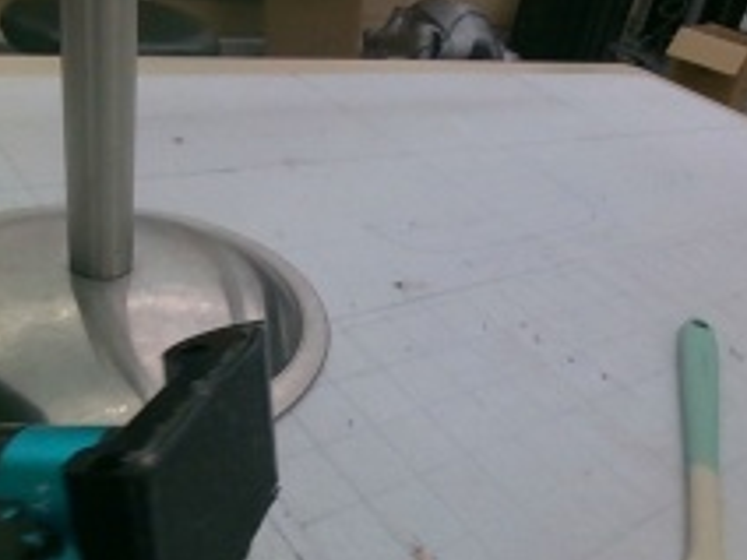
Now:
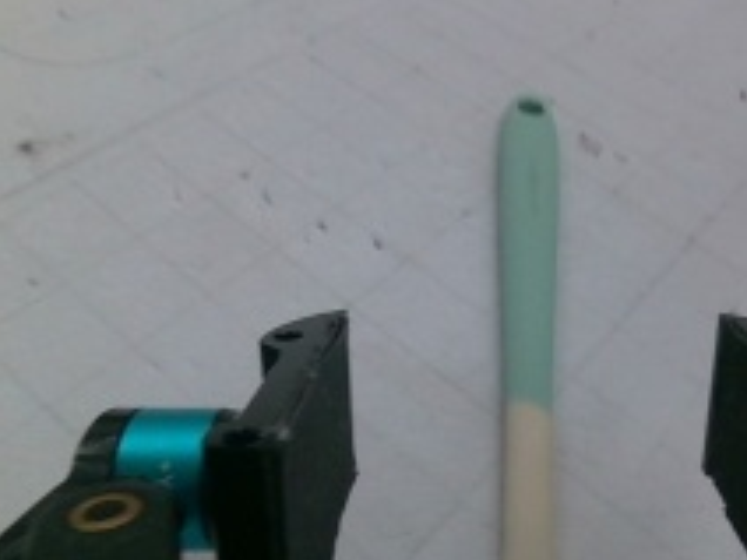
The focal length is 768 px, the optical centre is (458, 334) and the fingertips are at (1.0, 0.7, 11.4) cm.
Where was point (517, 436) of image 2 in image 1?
[697, 482]
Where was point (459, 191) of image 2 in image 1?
[653, 360]
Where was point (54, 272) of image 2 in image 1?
[420, 348]
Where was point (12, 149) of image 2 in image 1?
[391, 284]
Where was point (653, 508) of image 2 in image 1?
out of view
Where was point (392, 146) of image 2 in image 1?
[611, 329]
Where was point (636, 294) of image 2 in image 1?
out of view
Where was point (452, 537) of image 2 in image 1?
[656, 526]
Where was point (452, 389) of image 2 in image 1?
[654, 454]
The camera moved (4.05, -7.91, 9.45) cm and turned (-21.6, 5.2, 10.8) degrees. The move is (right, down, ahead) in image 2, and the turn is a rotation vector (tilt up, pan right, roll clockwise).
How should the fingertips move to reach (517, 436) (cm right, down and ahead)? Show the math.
In image 1: (697, 482)
Lens distortion: small
Without the rotation = (697, 482) rotated by (21.6, -5.2, -10.8) degrees = (620, 150)
Shift in y = 150 - 436 = -286 px
Pixels from centre = 150 - 334 = -184 px
Depth = (focal length · move down - pixels from centre · move ahead) / shift = (768 · (-7.91) - (-184) · 9.45) / (-286) = (-6074.88 - (-1738.8)) / (-286) = -4336.08 / (-286) = 15.2 cm
Right of the camera = (x - centre x) · depth / focal length = (517 - 458) · 15.2 / 768 = 1.2 cm
Down from the camera = (y - centre y) · depth / focal length = (436 - 334) · 15.2 / 768 = 2.0 cm
Offset = (right, down, depth) - fingertips = (1.2, 2.0, 15.2) - (1.0, 0.7, 11.4) = (0.2, 1.3, 3.8) cm
Between the fingers? no
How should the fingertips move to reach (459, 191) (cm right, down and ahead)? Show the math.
In image 1: (653, 360)
Lens distortion: small
Without the rotation = (653, 360) rotated by (21.6, -5.2, -10.8) degrees = (564, 30)
Shift in y = 30 - 191 = -161 px
Pixels from centre = 30 - 334 = -304 px
Depth = (focal length · move down - pixels from centre · move ahead) / shift = (768 · (-7.91) - (-304) · 9.45) / (-161) = (-6074.88 - (-2872.8)) / (-161) = -3202.08 / (-161) = 19.9 cm
Right of the camera = (x - centre x) · depth / focal length = (459 - 458) · 19.9 / 768 = 0.0 cm
Down from the camera = (y - centre y) · depth / focal length = (191 - 334) · 19.9 / 768 = -3.7 cm
Offset = (right, down, depth) - fingertips = (0.0, -3.7, 19.9) - (1.0, 0.7, 11.4) = (-1.0, -4.4, 8.5) cm
Between the fingers? no
